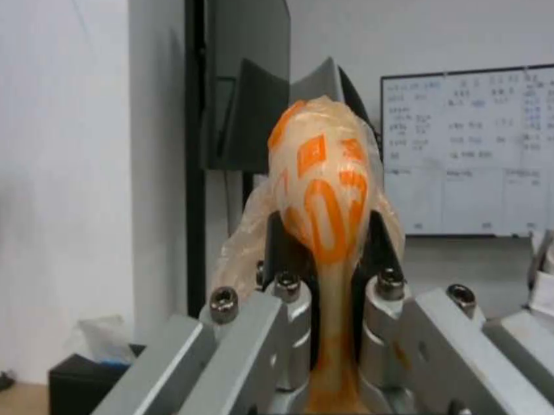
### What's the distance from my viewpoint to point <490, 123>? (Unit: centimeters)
Depth: 254.5 cm.

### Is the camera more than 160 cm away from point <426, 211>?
yes

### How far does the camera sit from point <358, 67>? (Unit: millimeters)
It's 2682 mm away.

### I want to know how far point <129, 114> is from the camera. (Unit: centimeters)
Somewhere near 71.6 cm.

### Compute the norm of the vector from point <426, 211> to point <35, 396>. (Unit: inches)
Roughly 105.1 in.

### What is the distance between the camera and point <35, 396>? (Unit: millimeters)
That's 749 mm.

